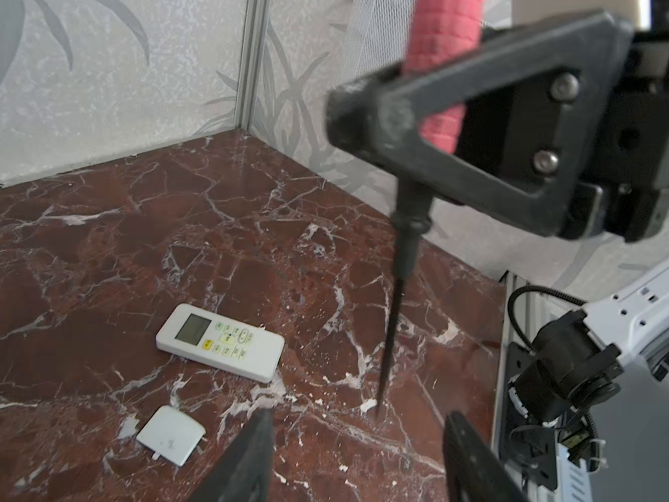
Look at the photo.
Question: What's the real length of the white remote, longest dimension? No need to be exact.
Answer: Approximately 13 centimetres.

Question: Quick check: how far is the screwdriver at x=449, y=4 from the white remote at x=198, y=334? No need to be exact.
Answer: Approximately 39 centimetres.

Question: ok so the screwdriver and the white remote, which one is further away from the camera in this shot
Answer: The white remote.

